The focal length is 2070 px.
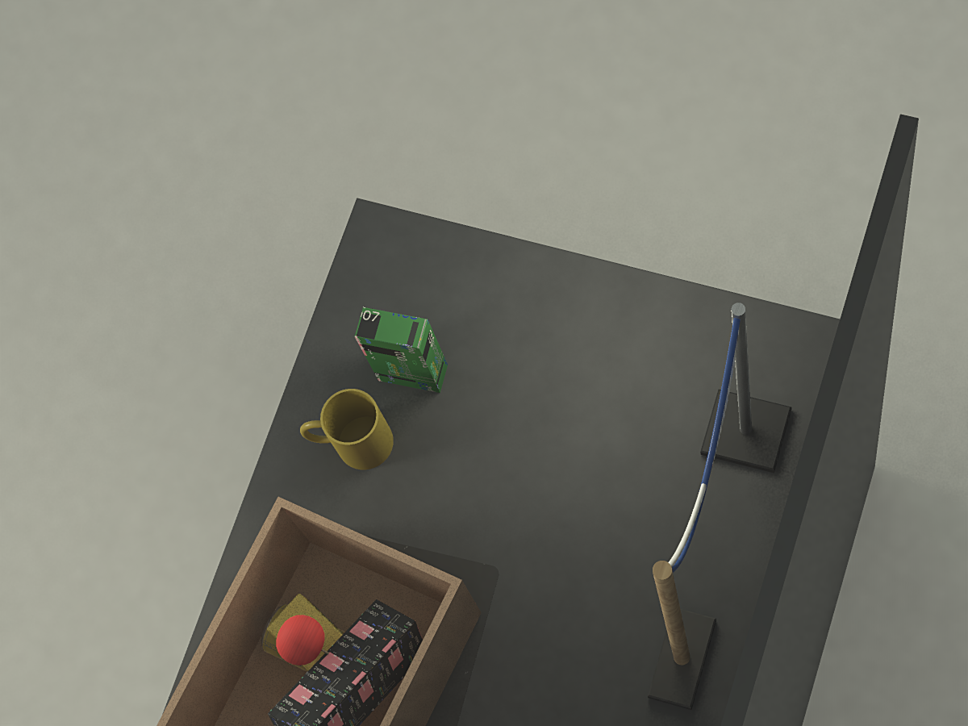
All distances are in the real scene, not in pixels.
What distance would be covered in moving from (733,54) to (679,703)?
1419 mm

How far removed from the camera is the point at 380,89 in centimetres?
367.9

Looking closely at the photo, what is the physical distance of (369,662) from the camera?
2519 mm

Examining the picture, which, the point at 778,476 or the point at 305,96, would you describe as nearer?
the point at 778,476

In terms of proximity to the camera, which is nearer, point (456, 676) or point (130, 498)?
point (456, 676)

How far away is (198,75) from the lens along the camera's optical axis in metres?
3.742

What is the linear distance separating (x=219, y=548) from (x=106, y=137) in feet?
2.660

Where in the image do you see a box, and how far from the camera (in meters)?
(402,349), 2.652 meters

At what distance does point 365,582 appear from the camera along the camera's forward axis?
8.880 ft

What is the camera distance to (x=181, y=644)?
132.76 inches

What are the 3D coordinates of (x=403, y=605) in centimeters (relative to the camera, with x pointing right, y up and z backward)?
(-10.4, -31.5, -268.8)

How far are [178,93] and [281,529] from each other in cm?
135.2

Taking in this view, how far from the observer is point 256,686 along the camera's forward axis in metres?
2.678

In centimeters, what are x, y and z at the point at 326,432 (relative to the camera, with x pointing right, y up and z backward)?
(-20.4, -9.0, -267.5)

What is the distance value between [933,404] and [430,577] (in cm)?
113.7

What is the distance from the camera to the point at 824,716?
3188mm

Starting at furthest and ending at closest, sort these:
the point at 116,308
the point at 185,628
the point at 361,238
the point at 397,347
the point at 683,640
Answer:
the point at 116,308, the point at 185,628, the point at 361,238, the point at 397,347, the point at 683,640

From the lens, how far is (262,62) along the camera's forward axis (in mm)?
3733
